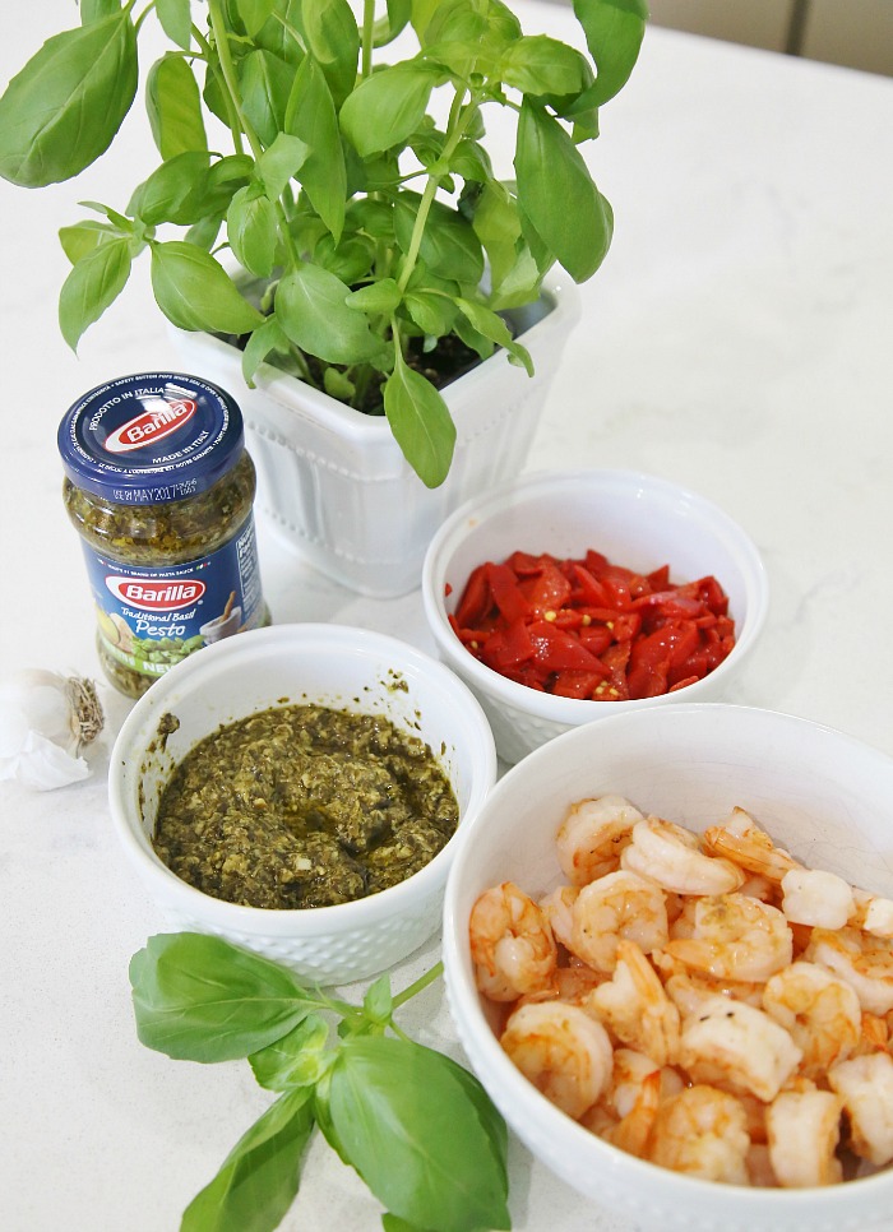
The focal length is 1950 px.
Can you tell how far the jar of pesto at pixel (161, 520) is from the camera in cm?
60.2 centimetres
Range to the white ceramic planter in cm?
63.2 centimetres
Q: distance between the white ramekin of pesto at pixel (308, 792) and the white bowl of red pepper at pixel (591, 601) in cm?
12.5 centimetres
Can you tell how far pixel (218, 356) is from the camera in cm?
64.7 centimetres
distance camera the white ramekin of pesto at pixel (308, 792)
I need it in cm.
60.4 centimetres
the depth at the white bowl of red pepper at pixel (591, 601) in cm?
66.4 centimetres
